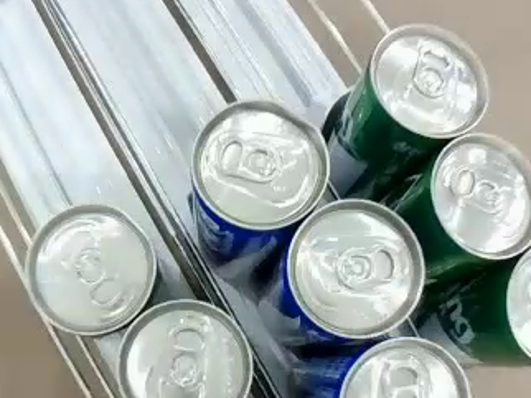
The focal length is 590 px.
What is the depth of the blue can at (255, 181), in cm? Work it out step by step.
Actual size ≈ 5.0 cm
Opposite edges: (193, 181), (327, 181)
Size in the image = 327 − 193 = 134 px
Distance = focal length × actual size ÷ size in the image = 590 × 5.0 ÷ 134 = 22.0 cm
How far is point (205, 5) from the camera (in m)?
0.368
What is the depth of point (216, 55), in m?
0.363
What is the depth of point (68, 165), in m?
0.350
